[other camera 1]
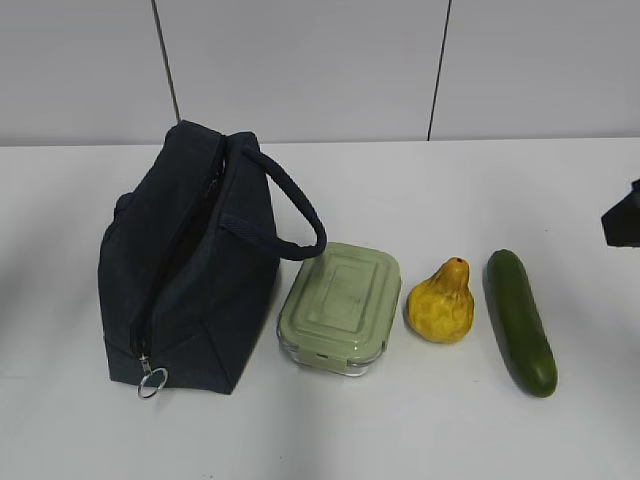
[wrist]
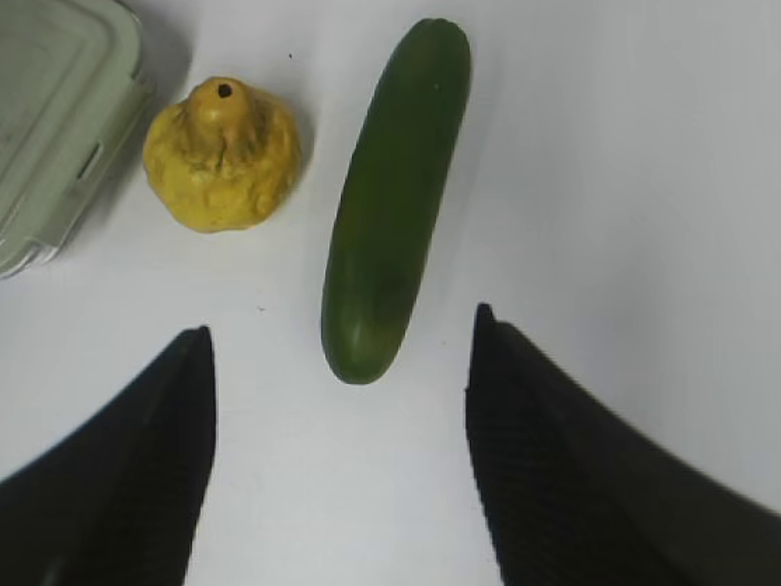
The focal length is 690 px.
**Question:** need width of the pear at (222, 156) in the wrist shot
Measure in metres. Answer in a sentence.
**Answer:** The real-world width of the pear at (222, 156) in the wrist shot is close to 0.071 m.

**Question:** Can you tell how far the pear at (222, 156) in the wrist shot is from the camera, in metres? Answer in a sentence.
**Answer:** The distance between the lens and the pear at (222, 156) in the wrist shot is 0.290 m.

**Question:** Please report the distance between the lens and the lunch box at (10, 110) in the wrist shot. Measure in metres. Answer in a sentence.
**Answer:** The depth of the lunch box at (10, 110) in the wrist shot is 0.307 m.

